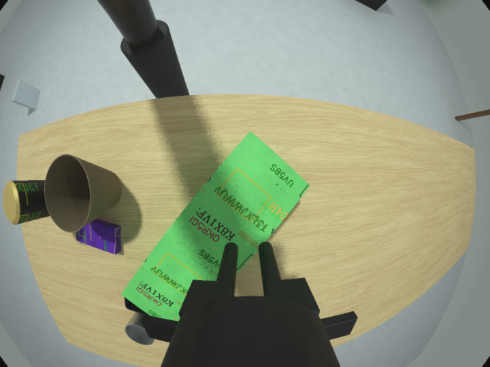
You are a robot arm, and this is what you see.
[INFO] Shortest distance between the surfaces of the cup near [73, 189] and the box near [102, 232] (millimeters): 19
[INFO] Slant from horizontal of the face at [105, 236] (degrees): 0
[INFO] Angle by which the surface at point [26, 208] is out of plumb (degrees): 0
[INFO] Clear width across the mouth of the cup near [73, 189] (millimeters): 85
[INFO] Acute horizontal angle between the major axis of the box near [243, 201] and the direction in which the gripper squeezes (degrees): 49
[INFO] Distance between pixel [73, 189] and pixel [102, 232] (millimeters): 76
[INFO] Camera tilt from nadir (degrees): 8
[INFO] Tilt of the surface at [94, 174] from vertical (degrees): 9
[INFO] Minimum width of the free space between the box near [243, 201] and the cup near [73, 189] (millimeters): 77
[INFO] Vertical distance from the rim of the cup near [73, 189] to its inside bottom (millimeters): 90
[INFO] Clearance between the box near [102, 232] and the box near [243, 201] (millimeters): 42
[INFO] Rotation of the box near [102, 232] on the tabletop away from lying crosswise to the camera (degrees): 9
